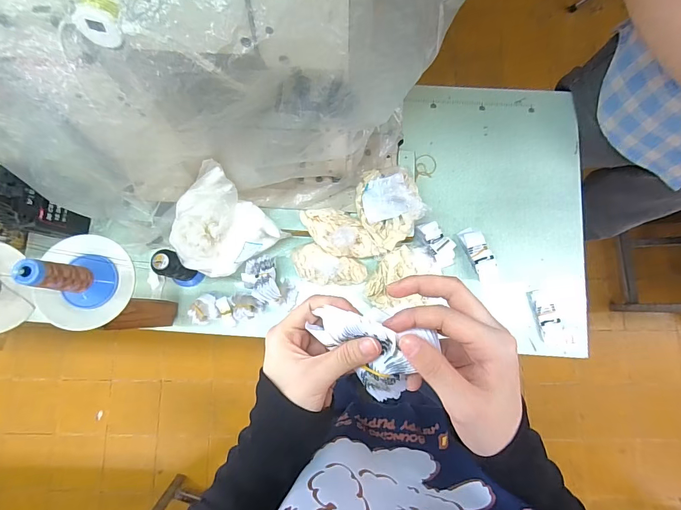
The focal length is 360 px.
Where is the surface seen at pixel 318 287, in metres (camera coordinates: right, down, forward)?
(-0.044, 0.063, 0.703)

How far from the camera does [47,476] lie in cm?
128.5

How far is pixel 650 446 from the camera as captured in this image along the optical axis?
129.8 cm

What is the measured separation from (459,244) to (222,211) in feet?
1.41

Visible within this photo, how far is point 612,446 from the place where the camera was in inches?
51.04

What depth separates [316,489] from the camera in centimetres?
25.4

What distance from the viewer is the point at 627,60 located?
58.2 cm

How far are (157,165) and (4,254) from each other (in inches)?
8.86

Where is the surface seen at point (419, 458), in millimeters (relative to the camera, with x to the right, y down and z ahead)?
(69, 178, 317)

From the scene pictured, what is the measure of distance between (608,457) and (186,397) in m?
1.54

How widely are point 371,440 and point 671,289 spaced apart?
1611mm

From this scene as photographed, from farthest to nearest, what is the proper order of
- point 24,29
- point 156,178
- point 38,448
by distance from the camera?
point 38,448, point 156,178, point 24,29

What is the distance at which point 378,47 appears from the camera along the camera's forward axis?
15.40 inches

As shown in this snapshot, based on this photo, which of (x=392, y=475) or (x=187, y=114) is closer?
(x=392, y=475)

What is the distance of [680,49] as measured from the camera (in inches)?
16.78

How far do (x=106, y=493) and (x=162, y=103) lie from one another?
5.024ft

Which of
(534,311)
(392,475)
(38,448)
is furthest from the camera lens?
(38,448)

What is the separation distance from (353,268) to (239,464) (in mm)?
435

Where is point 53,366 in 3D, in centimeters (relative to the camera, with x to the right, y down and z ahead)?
(-105.6, 41.3, 133.4)

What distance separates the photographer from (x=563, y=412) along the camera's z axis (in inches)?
50.74

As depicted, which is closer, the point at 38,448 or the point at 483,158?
the point at 483,158

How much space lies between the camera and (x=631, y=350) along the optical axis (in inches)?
52.60

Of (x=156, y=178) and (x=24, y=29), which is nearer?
(x=24, y=29)
